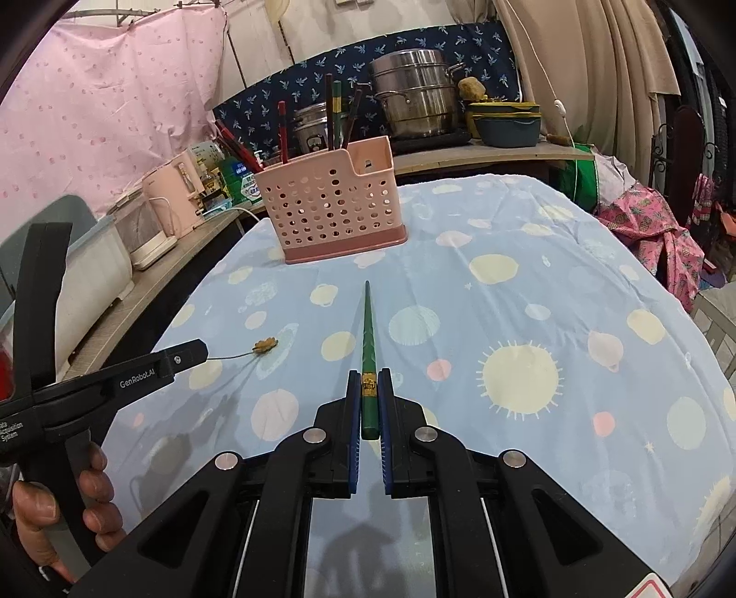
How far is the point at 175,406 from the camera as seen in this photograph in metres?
0.240

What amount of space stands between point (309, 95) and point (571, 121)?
1.173m

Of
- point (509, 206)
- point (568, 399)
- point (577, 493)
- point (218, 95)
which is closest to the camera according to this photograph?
point (577, 493)

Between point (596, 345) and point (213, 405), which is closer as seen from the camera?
point (596, 345)

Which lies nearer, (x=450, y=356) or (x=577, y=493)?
(x=577, y=493)

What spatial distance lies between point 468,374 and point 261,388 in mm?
177

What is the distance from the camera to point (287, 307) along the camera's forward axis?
0.326m

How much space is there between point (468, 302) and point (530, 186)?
0.390 m

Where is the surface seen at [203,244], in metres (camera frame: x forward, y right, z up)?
(0.580, -0.395, 0.154)

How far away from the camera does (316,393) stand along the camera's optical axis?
8.71 inches

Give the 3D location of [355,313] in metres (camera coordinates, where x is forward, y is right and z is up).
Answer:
(0.287, -0.015, -0.004)

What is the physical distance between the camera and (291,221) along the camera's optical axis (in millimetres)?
373

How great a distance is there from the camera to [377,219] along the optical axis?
0.368 metres

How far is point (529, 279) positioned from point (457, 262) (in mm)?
84

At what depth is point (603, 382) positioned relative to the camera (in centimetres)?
15.4

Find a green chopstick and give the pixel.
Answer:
(368,331)

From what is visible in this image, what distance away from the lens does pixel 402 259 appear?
34.1cm

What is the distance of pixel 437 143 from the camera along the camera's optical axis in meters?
0.798
